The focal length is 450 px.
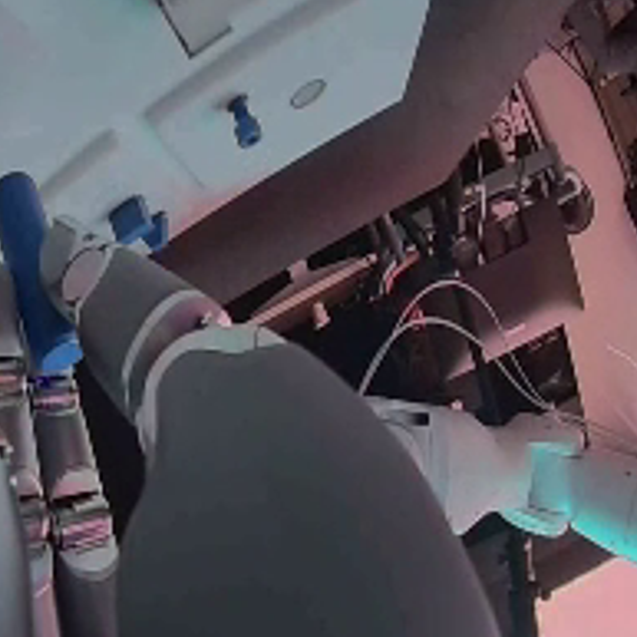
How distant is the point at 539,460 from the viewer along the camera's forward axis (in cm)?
52.0

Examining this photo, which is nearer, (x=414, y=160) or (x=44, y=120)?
(x=44, y=120)

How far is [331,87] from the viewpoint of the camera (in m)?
0.267

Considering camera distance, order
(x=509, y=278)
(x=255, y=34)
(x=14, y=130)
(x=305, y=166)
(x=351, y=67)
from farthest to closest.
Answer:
(x=509, y=278) > (x=305, y=166) > (x=351, y=67) > (x=255, y=34) > (x=14, y=130)

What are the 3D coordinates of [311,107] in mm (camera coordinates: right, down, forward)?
(1, -104, 275)

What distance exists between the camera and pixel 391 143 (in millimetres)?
453

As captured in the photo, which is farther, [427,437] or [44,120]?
[427,437]

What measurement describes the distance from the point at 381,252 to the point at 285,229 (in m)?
1.213

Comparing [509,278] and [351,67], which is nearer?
[351,67]

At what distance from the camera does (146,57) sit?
16.3 centimetres

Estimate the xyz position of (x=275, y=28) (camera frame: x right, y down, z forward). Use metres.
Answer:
(-0.012, -0.105, 0.192)

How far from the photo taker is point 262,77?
0.212 metres

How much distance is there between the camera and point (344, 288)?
197.9 cm

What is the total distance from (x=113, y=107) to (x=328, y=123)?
0.176 m

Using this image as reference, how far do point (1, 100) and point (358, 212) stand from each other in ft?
1.820

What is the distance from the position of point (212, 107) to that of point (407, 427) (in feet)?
1.035

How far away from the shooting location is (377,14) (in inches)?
8.92

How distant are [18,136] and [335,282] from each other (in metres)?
1.711

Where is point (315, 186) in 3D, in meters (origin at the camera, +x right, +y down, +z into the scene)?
(0.000, -0.104, 0.450)

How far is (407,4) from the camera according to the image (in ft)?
0.768

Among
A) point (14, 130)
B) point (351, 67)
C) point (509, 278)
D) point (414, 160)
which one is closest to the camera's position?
point (14, 130)

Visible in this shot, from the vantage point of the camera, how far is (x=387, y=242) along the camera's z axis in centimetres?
165.4

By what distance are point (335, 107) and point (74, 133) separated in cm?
17.6
